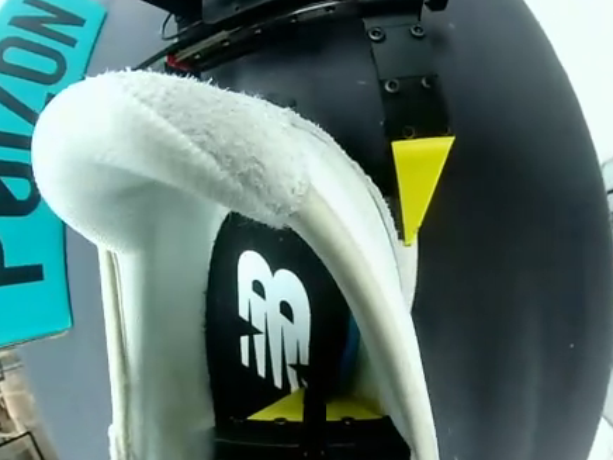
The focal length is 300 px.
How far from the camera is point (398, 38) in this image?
0.080 metres

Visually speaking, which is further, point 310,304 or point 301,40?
point 301,40

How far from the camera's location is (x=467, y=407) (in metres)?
0.106

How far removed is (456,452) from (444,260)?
99 millimetres

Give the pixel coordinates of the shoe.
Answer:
(175, 156)

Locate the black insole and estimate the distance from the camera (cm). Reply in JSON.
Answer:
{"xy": [273, 311], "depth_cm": 10.3}

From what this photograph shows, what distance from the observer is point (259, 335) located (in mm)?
104

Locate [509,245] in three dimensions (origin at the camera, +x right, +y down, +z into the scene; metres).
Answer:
(0.088, 0.003, 0.108)

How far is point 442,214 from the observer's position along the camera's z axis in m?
0.118

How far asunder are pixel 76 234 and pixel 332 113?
0.230m

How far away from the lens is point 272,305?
0.339ft

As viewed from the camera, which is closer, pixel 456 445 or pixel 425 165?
pixel 425 165

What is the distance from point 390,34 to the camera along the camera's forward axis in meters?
0.081

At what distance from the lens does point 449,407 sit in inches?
4.29

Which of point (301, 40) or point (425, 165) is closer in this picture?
point (425, 165)

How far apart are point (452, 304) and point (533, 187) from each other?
0.220ft

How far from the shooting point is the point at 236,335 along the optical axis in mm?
103

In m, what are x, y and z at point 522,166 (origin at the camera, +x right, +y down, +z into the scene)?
(0.097, -0.033, 0.108)

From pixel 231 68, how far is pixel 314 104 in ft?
0.211
